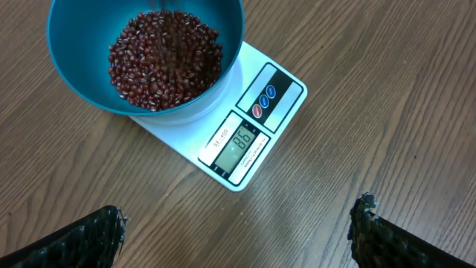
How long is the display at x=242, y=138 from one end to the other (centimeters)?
5.1 cm or so.
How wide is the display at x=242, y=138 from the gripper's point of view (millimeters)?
20 mm or so.
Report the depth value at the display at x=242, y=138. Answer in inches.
Roughly 10.7 in.
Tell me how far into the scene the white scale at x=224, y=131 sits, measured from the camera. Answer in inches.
10.6 in or so.
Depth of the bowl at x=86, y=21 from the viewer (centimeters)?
Close to 23.2 cm.
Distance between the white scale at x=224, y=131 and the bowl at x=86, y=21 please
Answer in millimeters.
Close to 173 mm.
